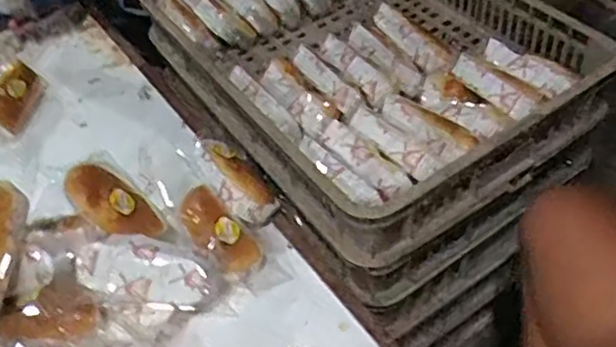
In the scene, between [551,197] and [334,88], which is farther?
[334,88]

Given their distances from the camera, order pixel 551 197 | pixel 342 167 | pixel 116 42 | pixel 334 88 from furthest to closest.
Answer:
pixel 116 42, pixel 334 88, pixel 342 167, pixel 551 197

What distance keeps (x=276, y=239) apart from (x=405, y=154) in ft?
0.67

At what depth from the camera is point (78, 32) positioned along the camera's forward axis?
122.9 cm

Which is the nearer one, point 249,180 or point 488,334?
point 249,180

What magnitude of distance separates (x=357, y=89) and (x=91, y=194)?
34.6 cm

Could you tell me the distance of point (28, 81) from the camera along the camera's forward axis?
1.03 meters

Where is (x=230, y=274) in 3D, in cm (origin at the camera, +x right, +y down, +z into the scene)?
(-8.7, 11.4, 72.1)

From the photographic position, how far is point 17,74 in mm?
1019

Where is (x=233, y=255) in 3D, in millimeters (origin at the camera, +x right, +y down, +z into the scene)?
(-85, 95, 735)

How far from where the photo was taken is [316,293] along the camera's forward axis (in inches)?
28.86

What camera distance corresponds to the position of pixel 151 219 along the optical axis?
2.538ft

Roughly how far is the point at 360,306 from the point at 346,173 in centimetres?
16.5

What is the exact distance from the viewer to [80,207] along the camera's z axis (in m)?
0.76

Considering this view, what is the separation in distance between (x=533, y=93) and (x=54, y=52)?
2.846 ft

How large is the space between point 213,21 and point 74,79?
29.2 cm

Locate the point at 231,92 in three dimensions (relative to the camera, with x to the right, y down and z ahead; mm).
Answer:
(-94, -100, 777)

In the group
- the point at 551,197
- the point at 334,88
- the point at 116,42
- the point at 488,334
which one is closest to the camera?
the point at 551,197

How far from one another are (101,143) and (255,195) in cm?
34.1

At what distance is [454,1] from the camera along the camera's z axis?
1009 millimetres

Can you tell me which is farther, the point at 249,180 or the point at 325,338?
the point at 249,180

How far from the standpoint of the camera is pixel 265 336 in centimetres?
70.6

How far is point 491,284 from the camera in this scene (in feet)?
2.93
